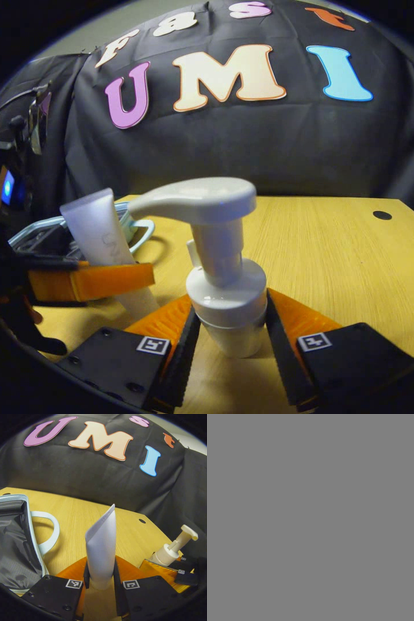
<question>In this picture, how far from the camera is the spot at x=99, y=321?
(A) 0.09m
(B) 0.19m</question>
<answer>B</answer>
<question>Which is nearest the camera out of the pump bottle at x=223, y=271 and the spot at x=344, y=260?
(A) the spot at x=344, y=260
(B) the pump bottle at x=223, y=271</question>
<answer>B</answer>
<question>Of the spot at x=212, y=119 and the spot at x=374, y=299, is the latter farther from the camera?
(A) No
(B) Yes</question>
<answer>A</answer>
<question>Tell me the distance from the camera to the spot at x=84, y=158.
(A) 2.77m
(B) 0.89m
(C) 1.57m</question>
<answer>B</answer>
